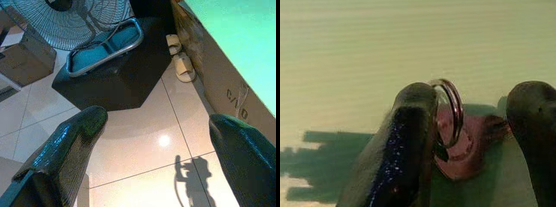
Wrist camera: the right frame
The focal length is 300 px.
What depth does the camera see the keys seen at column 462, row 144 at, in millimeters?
104
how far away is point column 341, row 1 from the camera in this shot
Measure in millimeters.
127
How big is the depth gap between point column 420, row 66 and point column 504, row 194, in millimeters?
22
